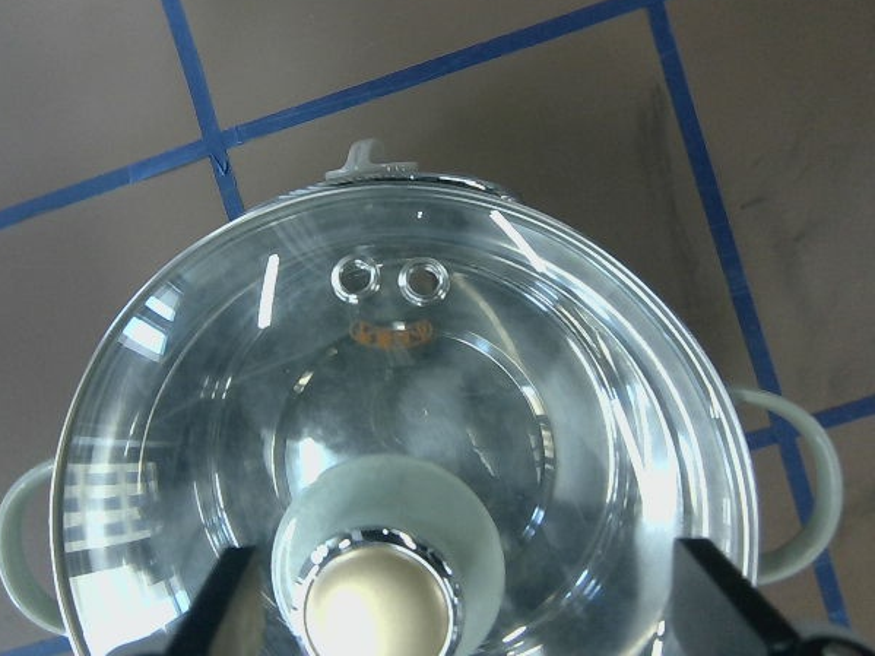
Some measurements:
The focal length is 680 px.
What's the z-distance of the knob from the camera?
A. 346 mm
B. 167 mm
C. 716 mm
Answer: B
which direction should the robot hand go, and how much, to face the knob straight on
Use mm.
Answer: Left by 20 mm and down by 16 mm
